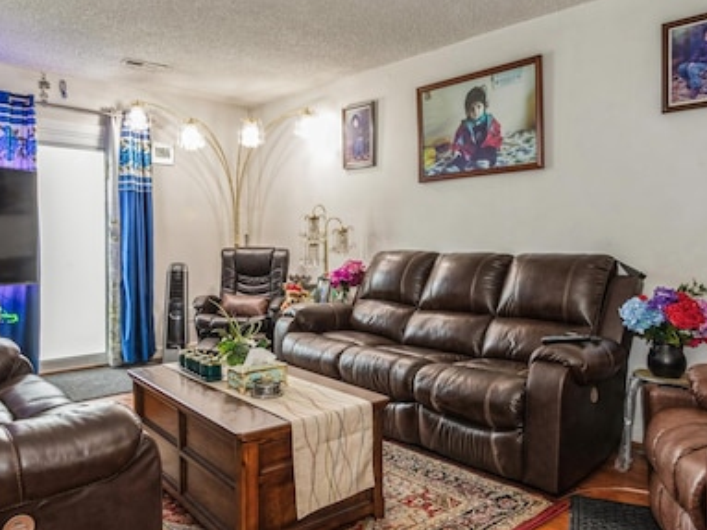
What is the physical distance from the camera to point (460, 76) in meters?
3.96

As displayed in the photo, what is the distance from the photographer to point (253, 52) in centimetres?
420

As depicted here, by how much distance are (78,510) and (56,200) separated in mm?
4217

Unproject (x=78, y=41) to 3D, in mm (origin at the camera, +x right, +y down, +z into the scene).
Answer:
(-1875, -1521, 3921)

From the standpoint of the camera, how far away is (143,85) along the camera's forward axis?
5063mm

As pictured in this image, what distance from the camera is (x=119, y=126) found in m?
4.99

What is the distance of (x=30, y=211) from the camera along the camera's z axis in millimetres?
4223

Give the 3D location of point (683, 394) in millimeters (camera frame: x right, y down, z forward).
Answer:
(1312, 514, 2252)

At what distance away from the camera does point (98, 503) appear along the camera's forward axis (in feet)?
4.88

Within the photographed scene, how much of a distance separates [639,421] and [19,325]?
4403mm

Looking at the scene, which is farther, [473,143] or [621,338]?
[473,143]

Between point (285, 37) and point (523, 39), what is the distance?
61.6 inches

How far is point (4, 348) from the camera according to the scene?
261cm

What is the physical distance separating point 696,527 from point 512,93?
276 centimetres

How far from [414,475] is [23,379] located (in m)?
1.83

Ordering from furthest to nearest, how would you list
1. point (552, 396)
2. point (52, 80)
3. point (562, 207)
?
1. point (52, 80)
2. point (562, 207)
3. point (552, 396)

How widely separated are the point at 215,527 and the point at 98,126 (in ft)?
13.2

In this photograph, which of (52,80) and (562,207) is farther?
(52,80)

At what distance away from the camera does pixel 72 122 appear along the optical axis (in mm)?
4876

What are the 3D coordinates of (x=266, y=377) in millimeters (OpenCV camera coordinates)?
(-355, 462, 2324)

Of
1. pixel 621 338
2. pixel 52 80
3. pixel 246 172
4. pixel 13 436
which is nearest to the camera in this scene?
pixel 13 436

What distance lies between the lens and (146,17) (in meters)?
3.51
